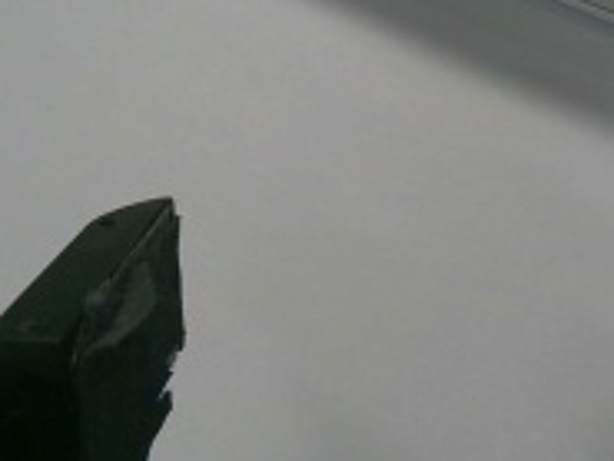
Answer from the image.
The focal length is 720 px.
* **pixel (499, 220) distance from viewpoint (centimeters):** 21.7
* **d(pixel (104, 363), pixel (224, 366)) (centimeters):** 13.7
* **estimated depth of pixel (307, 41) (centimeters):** 26.8
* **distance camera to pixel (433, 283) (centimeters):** 21.0
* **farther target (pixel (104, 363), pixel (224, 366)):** pixel (224, 366)
